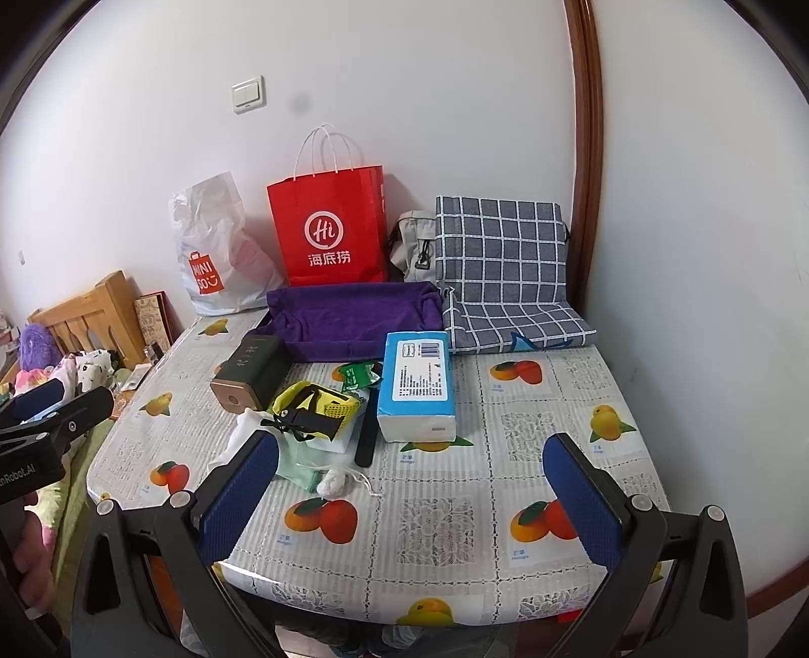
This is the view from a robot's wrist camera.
Q: With the purple fabric bin at (341, 321) as the destination, does the blue tissue pack travel closer to the camera or farther from the camera?
A: closer
B: farther
A: B
Q: The blue tissue pack narrower than 2.4 in?
A: No
B: Yes
A: A
